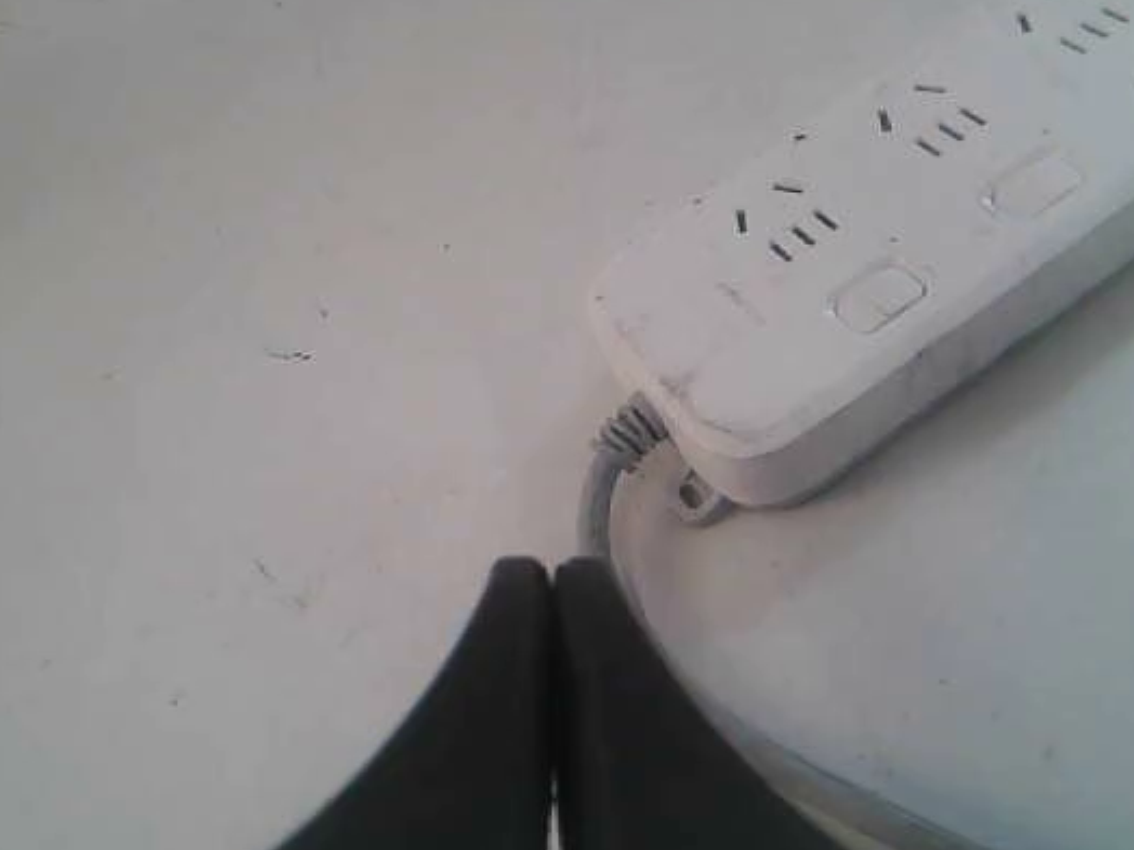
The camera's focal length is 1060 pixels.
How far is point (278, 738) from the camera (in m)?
0.235
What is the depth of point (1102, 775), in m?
0.179
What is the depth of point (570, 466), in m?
0.251
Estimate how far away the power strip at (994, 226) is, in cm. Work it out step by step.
True span: about 6.5 cm
Endpoints: (887, 79), (1057, 312)
Span in the image = sqrt((1057 - 887)^2 + (312 - 79)^2) = 288 px
Distance from the camera = focal length * true span / span in the image = 1060 * 6.5 / 288 = 23.9 cm
